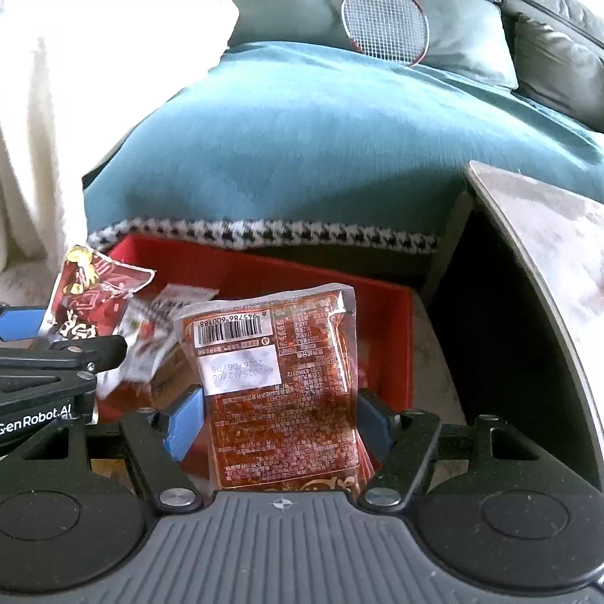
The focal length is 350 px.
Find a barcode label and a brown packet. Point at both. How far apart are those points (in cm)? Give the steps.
Barcode label: pixel (237, 325), depth ≈ 13.2 cm
Brown packet: pixel (276, 361), depth ≈ 12.9 cm
Gap across the image ≈ 2.0 cm
Depth gap = 13.2 − 12.9 = 0.3 cm
Total distance = √(gap across the image² + depth gap²) = √(2.0² + 0.3²) = 2.0 cm
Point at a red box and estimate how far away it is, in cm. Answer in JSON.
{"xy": [240, 275], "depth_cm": 31.9}
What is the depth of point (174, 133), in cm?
29.0
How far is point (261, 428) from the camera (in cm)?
12.4
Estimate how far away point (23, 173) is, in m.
0.229
